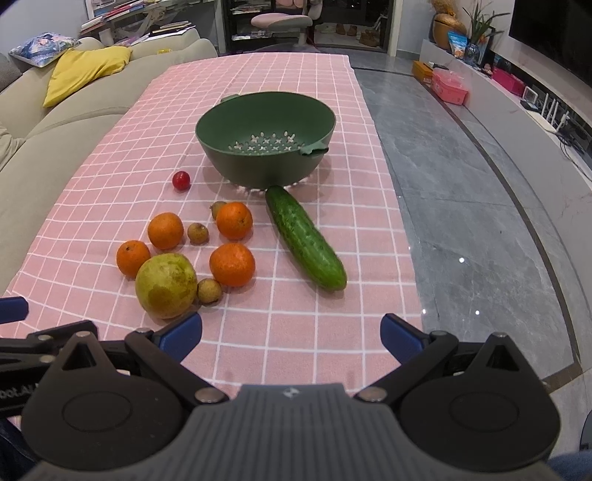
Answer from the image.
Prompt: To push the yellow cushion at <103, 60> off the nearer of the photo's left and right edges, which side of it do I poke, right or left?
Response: Right.

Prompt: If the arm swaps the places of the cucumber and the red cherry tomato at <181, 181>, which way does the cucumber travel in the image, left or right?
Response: Left.

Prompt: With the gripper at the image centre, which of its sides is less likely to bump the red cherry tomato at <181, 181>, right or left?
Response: Right.

